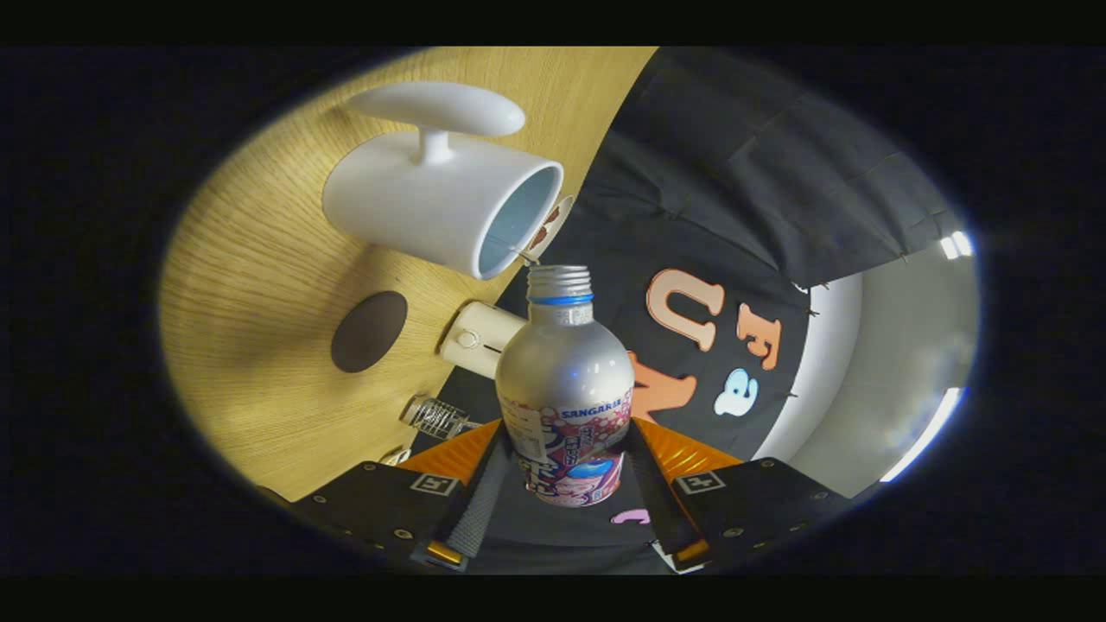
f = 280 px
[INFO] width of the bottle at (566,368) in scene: 58 mm.
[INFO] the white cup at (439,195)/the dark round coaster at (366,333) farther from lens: The dark round coaster.
